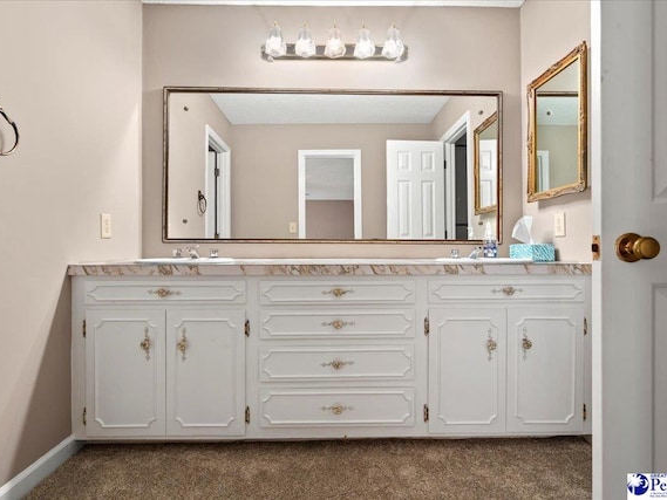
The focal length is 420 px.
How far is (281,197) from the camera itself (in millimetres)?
2449

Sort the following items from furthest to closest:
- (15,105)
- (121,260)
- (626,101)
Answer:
1. (121,260)
2. (15,105)
3. (626,101)

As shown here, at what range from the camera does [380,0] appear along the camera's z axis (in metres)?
2.44

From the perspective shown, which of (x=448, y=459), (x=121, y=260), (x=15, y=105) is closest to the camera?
(x=15, y=105)

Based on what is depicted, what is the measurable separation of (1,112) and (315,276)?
4.15ft

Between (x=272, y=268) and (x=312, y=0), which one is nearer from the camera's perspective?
(x=272, y=268)

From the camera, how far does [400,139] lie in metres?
2.48

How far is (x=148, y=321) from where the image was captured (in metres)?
1.82

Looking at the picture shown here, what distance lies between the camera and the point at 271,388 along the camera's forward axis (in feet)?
6.06

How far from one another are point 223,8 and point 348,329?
1.98 m

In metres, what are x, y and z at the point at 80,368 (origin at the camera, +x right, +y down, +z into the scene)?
(-1.09, 0.51, 1.81)

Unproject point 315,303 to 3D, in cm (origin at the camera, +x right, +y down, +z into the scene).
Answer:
(-8, 24, 185)

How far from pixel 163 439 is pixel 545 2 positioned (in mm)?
2851

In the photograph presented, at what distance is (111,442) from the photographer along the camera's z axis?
1.91 meters

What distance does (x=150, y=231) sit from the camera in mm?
2461

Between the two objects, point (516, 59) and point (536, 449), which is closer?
point (536, 449)

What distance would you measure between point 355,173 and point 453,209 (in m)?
0.61

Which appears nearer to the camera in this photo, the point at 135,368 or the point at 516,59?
the point at 135,368

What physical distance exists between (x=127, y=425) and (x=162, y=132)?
1577 mm

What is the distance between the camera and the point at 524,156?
8.11 ft

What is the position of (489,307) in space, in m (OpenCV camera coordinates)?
(0.69, 0.25, 1.88)

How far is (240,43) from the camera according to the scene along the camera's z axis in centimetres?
247

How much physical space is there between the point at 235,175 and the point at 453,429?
5.72ft
